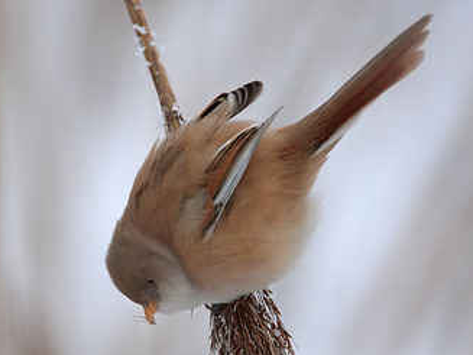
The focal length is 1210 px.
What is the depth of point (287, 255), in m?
0.429
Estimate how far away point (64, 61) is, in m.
0.431
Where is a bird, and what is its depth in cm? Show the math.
Position in the image: (236, 191)
Opposite edges: (123, 293), (430, 18)
Size in pixels = sqrt((430 - 123)^2 + (293 - 18)^2) = 412 px
Actual size: about 14.5 cm
Depth = focal length * actual size / size in pixels = 1210 * 14.5 / 412 = 42.6 cm
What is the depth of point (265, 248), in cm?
42.6
